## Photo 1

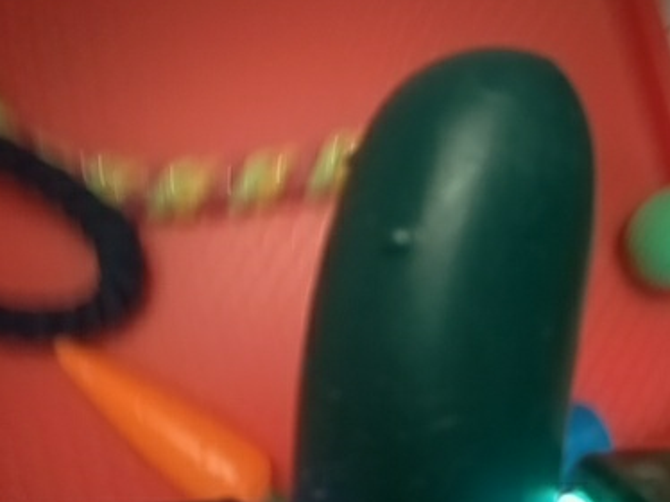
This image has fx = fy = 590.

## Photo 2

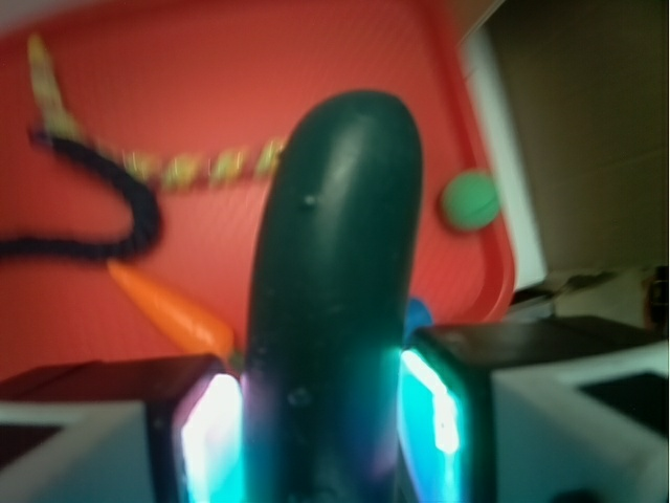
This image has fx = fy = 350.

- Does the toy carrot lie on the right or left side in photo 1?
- left
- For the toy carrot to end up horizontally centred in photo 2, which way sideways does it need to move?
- right
